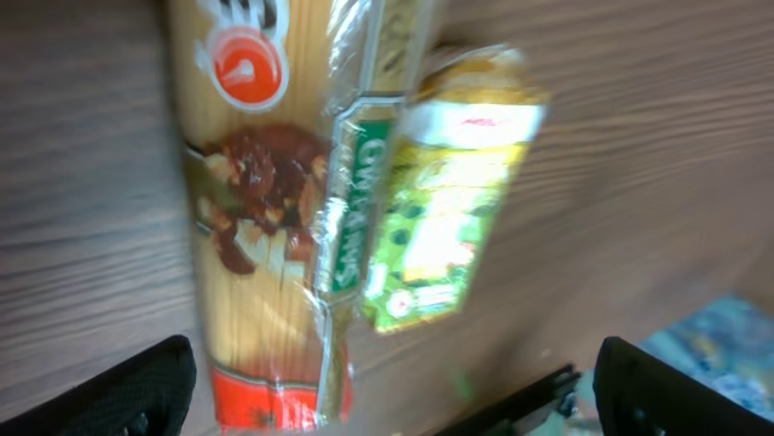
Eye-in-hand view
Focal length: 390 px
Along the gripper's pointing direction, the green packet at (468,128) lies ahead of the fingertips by 70 mm.
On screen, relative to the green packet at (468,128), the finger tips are lower.
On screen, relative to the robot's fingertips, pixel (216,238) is higher.
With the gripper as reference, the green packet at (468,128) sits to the right.
